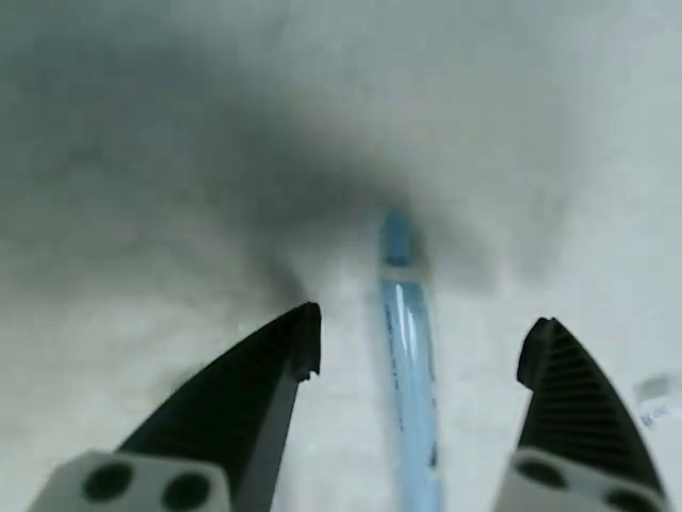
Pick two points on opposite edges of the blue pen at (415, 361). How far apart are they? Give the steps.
True span ≈ 1.3 cm
Endpoints: (392, 364), (432, 360)
Span in pixels = √((432 - 392)² + (364 - 360)²) = 40 px
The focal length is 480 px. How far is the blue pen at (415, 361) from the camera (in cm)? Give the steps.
Distance = focal length · true span / span in pixels = 480 · 1.3 / 40 = 15.6 cm
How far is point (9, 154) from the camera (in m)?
0.117
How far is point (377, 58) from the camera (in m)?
0.121
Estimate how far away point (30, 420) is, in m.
0.141
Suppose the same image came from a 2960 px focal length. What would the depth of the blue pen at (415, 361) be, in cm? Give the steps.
Distance = focal length · true span / span in pixels = 2960 · 1.3 / 40 = 96.2 cm
